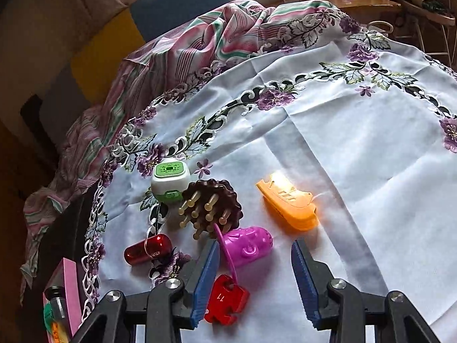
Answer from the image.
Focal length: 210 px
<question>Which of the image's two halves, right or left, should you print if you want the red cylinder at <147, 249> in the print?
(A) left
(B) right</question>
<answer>A</answer>
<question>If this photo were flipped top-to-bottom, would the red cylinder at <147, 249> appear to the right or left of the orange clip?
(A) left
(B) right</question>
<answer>A</answer>
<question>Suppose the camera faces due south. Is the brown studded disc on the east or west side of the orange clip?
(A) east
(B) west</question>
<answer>A</answer>
